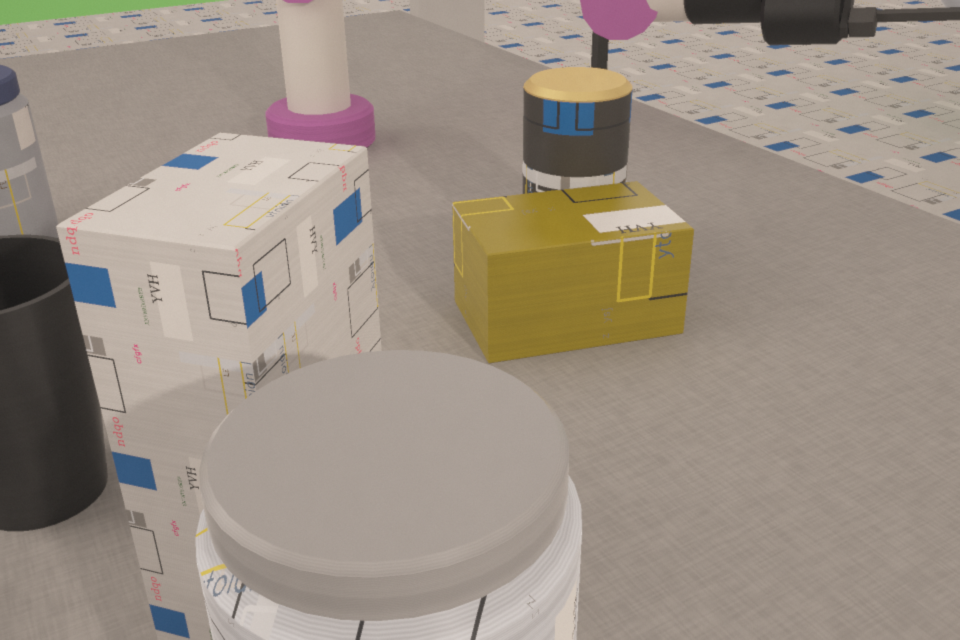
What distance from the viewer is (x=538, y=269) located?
1.653 ft

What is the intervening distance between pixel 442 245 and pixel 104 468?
0.973 feet

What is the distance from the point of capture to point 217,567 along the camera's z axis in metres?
0.20

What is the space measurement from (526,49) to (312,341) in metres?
3.63

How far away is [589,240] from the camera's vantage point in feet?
1.66

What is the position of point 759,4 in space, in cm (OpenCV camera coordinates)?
(23.7, -26.8, 81.0)

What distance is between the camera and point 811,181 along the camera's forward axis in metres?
0.76

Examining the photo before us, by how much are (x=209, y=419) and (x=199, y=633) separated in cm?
10.0

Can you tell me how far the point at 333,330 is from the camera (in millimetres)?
325

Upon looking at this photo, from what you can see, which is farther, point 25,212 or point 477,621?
point 25,212

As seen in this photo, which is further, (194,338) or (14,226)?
(14,226)

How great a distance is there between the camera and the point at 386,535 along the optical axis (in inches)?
7.11

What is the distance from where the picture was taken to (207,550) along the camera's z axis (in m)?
0.20

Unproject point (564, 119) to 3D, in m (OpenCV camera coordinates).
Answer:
(0.050, -0.118, 0.559)

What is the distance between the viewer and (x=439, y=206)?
725mm

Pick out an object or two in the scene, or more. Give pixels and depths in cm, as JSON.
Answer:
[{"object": "jar", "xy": [390, 506], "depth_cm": 18.8}]

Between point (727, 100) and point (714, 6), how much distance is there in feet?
7.92
